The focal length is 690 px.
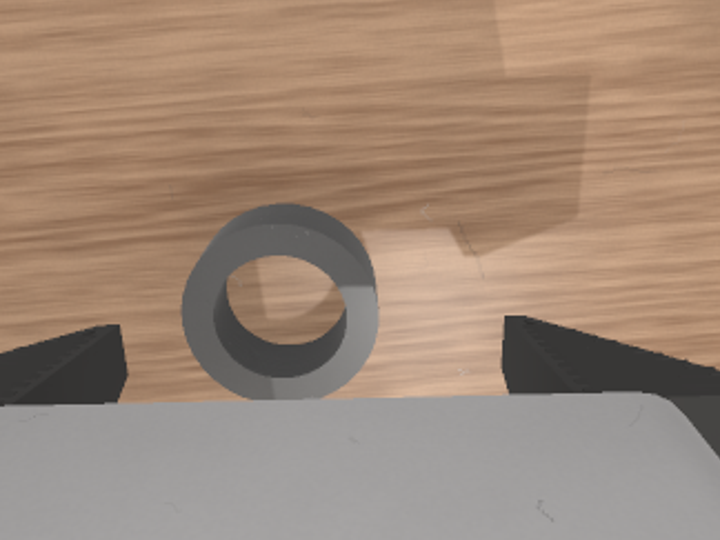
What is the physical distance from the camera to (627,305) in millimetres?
186

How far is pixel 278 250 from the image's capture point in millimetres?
160

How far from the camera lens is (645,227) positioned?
0.18 metres

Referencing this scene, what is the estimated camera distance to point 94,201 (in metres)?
0.17

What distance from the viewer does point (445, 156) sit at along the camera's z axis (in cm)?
17.2

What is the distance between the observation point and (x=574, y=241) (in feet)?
0.59

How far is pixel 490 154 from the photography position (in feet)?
0.57

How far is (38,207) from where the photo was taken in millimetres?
176

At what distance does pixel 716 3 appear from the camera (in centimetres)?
16.1

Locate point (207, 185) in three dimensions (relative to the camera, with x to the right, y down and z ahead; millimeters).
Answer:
(-38, -21, 174)
